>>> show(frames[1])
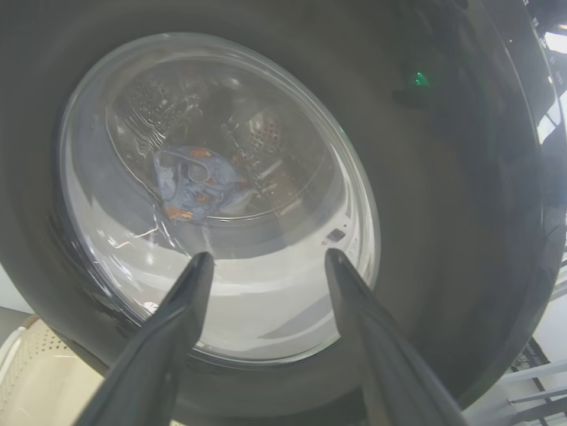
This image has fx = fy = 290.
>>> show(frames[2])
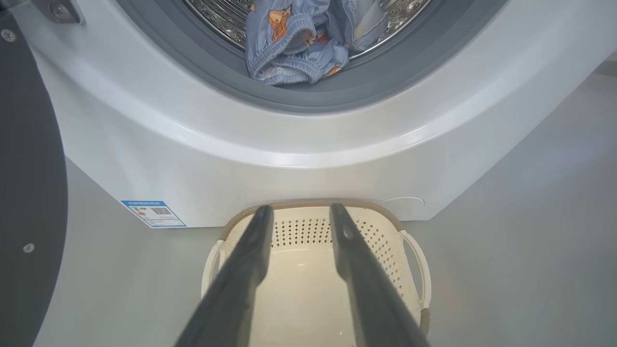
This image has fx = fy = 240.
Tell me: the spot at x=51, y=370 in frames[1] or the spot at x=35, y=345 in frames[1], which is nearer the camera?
the spot at x=35, y=345 in frames[1]
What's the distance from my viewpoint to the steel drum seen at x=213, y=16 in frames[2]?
around 8.8 inches
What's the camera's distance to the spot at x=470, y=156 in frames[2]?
around 11.7 inches
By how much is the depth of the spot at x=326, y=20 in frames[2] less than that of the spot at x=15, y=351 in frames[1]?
3.4 inches
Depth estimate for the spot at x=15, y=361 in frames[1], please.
around 13.7 inches
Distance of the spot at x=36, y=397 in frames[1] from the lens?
around 16.6 inches
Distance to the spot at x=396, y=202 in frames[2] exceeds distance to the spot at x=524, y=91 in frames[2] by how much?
around 6.4 inches
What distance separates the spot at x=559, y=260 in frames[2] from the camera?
around 18.0 inches
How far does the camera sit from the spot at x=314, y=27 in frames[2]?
around 9.7 inches
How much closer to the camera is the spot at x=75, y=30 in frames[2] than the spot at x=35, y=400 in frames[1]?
9.8 inches
